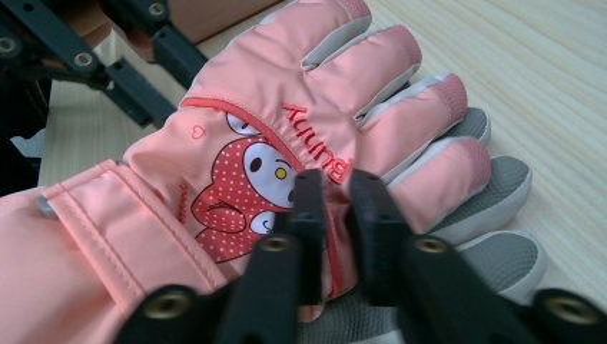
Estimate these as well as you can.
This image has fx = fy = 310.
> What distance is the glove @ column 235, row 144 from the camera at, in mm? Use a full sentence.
Looking through the camera, the glove @ column 235, row 144 is about 100mm away.
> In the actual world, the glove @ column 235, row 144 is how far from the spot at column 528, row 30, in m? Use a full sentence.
The distance of the glove @ column 235, row 144 from the spot at column 528, row 30 is about 0.206m.
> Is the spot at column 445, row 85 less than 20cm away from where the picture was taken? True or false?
True.
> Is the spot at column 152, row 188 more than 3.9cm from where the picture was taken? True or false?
True.
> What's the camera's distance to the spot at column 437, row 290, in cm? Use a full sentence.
The spot at column 437, row 290 sits 5.2cm from the camera.
